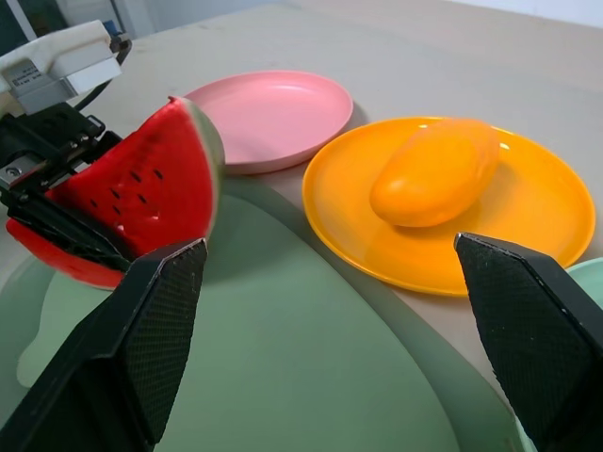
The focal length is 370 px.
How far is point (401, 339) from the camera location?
0.20m

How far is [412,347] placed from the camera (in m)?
0.20

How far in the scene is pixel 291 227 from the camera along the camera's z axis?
274mm

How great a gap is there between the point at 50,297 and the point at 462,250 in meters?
0.26

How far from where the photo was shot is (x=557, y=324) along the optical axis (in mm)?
64

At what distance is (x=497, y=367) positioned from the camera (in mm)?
82

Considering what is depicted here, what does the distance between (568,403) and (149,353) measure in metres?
0.07

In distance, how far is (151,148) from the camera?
0.622 feet

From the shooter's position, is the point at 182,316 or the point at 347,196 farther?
the point at 347,196

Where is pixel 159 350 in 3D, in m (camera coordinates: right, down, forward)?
(-0.026, 0.024, 0.070)

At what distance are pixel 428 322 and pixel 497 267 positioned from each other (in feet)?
0.45

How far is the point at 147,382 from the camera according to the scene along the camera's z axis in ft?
0.21

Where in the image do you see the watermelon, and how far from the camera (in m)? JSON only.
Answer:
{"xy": [142, 201], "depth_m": 0.207}

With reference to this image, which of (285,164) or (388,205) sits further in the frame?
(285,164)

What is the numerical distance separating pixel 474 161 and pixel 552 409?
18.8 cm

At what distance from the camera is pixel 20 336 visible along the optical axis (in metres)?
0.23

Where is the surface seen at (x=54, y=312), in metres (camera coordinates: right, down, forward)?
(-0.158, 0.056, 0.239)

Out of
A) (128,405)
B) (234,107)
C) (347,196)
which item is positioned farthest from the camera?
(234,107)
